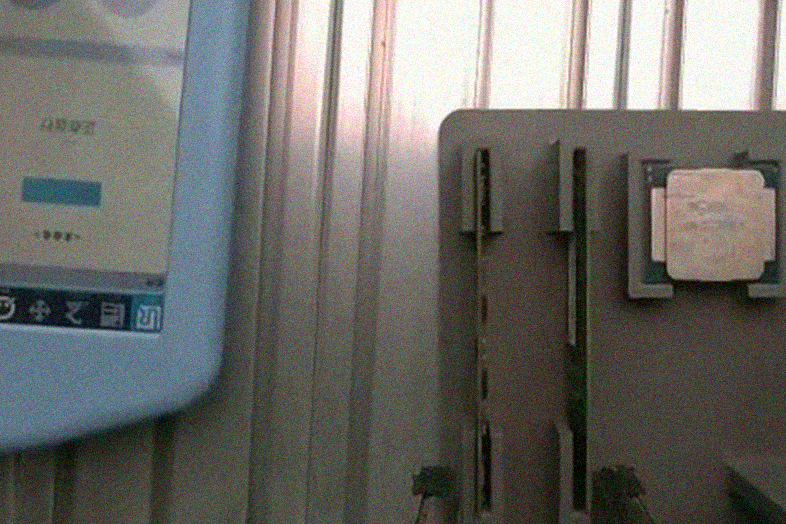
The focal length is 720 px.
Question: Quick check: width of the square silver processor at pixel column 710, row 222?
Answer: 4.8 cm

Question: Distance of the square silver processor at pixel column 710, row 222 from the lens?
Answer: 27.4 cm

